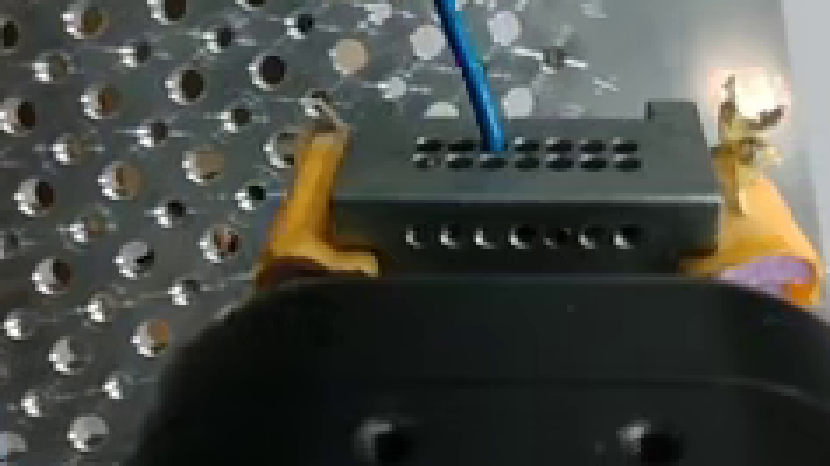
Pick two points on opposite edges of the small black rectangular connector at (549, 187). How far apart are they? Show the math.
Actual size ≈ 4.2 cm
Edges: (337, 187), (716, 187)
Apparent size = 716 − 337 = 379 px
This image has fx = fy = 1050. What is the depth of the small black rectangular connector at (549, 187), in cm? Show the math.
Distance = focal length × actual size / apparent size = 1050 × 4.2 / 379 = 11.6 cm
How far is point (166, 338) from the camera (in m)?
0.264
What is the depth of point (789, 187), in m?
0.278
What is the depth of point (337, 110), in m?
0.264
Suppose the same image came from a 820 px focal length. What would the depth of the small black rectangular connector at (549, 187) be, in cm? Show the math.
Distance = focal length × actual size / apparent size = 820 × 4.2 / 379 = 9.1 cm
